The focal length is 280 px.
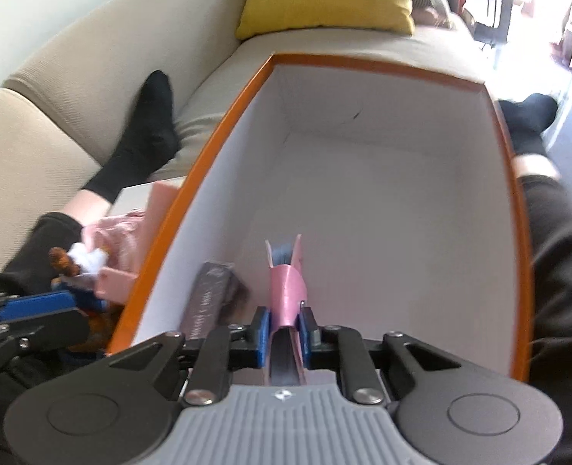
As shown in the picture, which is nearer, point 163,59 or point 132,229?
point 132,229

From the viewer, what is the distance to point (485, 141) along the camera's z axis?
193 millimetres

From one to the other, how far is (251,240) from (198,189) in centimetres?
9.2

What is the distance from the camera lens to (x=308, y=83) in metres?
0.249

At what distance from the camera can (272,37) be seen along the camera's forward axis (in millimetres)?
548

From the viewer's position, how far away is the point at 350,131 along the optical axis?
0.286 metres

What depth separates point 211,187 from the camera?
0.186m

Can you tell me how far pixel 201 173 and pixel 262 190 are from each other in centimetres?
10.3

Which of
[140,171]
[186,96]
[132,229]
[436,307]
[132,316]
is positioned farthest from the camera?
[186,96]

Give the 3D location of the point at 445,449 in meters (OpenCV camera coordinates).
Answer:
(0.031, 0.042, 0.036)

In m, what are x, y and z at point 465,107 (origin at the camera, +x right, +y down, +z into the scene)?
(0.157, -0.114, 0.194)

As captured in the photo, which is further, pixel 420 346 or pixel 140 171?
pixel 140 171

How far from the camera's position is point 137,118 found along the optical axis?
14.34 inches

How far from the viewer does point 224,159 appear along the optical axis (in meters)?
0.196

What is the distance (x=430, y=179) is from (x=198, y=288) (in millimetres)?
232

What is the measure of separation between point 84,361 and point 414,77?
0.399m

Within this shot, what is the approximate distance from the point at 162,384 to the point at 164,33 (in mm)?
577

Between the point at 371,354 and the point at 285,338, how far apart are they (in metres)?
0.044

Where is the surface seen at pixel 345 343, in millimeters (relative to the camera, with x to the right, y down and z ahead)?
(19, 35, 83)

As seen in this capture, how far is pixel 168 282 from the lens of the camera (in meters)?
0.152

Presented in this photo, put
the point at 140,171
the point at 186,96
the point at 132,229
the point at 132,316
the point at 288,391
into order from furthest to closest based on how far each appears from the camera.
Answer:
1. the point at 186,96
2. the point at 140,171
3. the point at 132,229
4. the point at 132,316
5. the point at 288,391

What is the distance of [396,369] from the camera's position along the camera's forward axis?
7.2 cm

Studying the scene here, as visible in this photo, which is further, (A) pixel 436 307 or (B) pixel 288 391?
(A) pixel 436 307
